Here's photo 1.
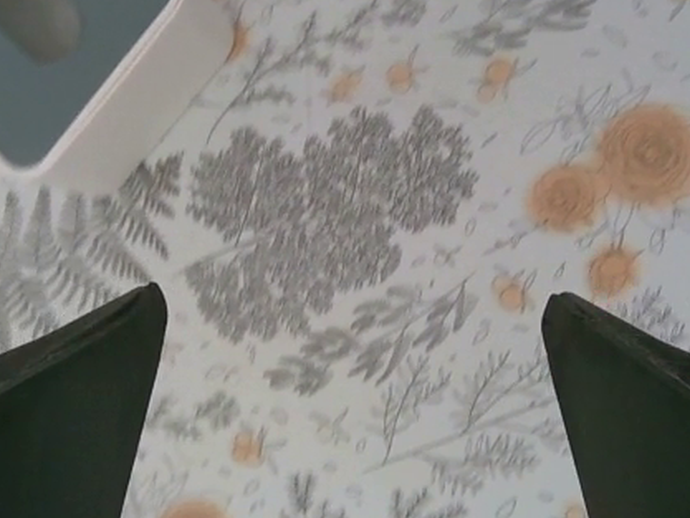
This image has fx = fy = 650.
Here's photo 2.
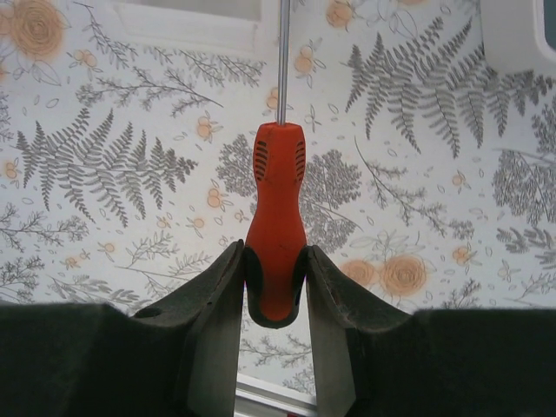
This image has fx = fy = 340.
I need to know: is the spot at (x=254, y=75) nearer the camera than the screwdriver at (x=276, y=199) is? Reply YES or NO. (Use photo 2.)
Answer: NO
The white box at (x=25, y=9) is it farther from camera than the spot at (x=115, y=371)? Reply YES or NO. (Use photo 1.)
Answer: YES
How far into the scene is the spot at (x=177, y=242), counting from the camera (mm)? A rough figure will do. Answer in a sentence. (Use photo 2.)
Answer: The distance from the camera to the spot at (x=177, y=242) is 307mm.
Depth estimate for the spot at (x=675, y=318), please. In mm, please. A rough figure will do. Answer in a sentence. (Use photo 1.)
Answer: The z-distance from the camera to the spot at (x=675, y=318) is 281mm.
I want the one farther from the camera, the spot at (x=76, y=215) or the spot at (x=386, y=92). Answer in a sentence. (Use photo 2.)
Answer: Ranking the spot at (x=76, y=215) and the spot at (x=386, y=92) by depth, the farther comes out as the spot at (x=76, y=215).
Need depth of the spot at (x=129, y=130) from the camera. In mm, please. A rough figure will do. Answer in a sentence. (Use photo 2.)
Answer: From where the picture was taken, the spot at (x=129, y=130) is about 285mm away.
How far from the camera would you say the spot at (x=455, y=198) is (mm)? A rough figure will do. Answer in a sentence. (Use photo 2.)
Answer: Seen from the camera, the spot at (x=455, y=198) lies at a depth of 282mm.
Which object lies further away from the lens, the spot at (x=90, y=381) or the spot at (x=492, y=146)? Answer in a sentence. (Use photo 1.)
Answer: Of the two, the spot at (x=90, y=381) and the spot at (x=492, y=146), the farther is the spot at (x=492, y=146).
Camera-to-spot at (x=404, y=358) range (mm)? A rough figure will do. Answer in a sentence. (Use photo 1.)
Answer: The spot at (x=404, y=358) appears at a camera distance of 305mm.
